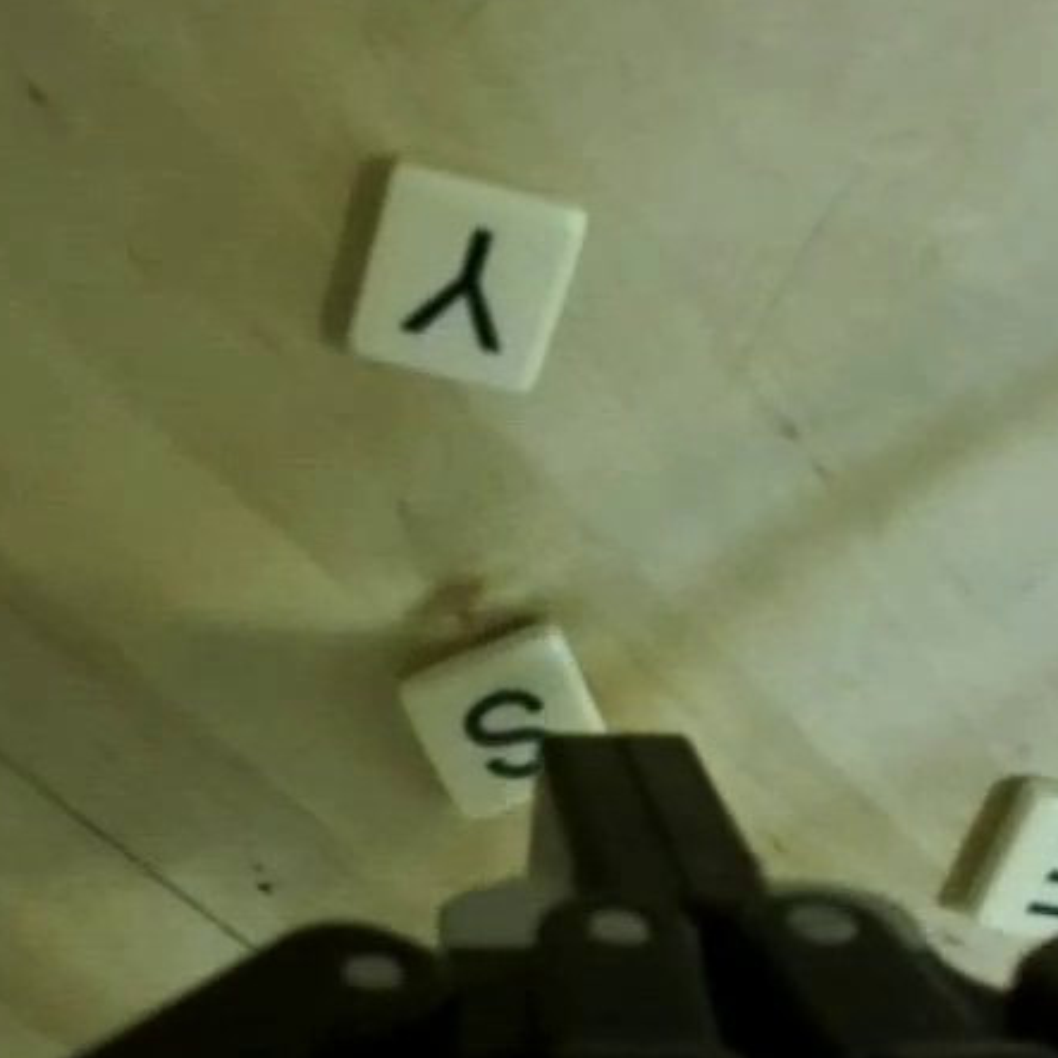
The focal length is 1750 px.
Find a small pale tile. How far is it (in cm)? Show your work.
Location: (474, 242)
Opposite edges: (370, 255), (562, 306)
Span in pixels = √((562 − 370)² + (306 − 255)²) = 199 px
Actual span ≈ 1.9 cm
Distance = focal length × actual span / span in pixels = 1750 × 1.9 / 199 = 16.7 cm
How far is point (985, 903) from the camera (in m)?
0.20
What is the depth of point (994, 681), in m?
0.19
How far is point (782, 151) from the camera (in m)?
0.16
